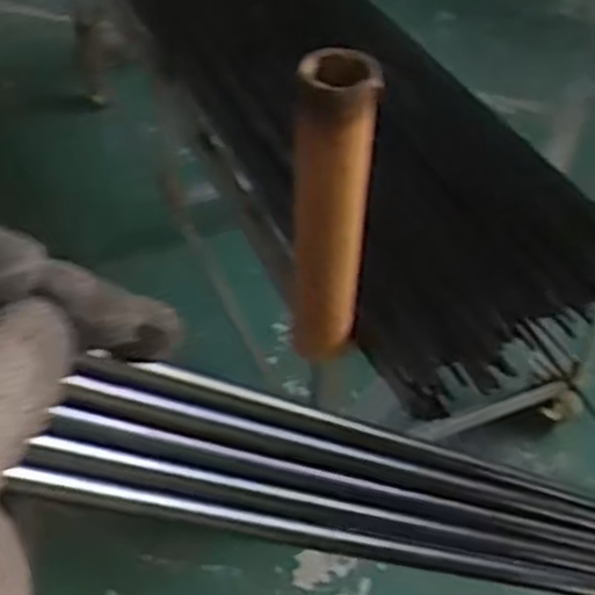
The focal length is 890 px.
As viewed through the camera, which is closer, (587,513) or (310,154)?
(587,513)

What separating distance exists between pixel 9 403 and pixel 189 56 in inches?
75.64

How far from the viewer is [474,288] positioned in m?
1.43

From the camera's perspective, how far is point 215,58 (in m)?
2.07

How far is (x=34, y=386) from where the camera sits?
23.1 cm

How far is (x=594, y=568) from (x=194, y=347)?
1775 mm

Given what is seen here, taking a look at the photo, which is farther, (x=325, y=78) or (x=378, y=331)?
(x=378, y=331)

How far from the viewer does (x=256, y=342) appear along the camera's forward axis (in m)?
2.07

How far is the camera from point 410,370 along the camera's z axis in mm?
1308

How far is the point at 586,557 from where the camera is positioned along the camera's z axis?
43.3 cm

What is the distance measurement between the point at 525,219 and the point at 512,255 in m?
0.27

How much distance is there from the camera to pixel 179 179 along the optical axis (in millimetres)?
2095

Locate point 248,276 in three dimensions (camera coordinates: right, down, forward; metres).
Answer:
(-0.112, -0.048, 2.025)

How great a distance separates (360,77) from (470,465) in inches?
29.72

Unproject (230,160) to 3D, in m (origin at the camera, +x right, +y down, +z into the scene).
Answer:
(-0.138, -0.280, 1.803)

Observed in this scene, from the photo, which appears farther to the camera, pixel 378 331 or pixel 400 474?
pixel 378 331

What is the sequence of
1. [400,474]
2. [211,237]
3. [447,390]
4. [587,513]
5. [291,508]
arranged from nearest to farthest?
[291,508] < [400,474] < [587,513] < [447,390] < [211,237]

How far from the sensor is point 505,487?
39.2 cm

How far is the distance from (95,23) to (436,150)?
136.1 centimetres

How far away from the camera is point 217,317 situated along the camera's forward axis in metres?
2.12

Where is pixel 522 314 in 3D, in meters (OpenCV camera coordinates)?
(0.359, 0.027, 1.439)

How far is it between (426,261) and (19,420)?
1.22 m

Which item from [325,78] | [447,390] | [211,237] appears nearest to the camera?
[325,78]
